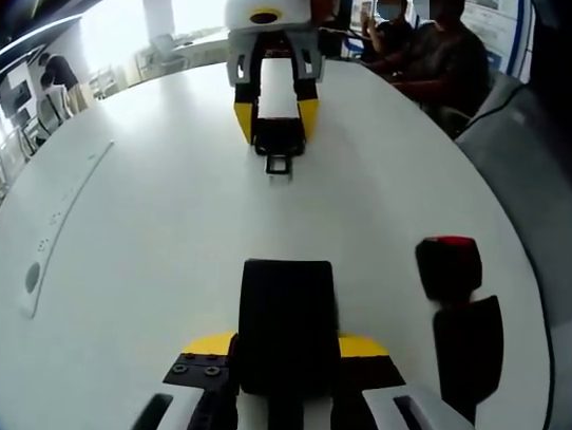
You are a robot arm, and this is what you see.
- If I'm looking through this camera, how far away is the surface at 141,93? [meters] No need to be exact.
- 0.47 m.
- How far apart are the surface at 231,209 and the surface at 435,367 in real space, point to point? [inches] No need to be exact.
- 8 in.
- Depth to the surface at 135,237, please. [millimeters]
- 172 mm.
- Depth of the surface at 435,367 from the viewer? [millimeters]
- 105 mm.
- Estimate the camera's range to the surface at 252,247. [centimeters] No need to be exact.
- 17 cm.
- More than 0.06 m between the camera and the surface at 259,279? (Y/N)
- Y.
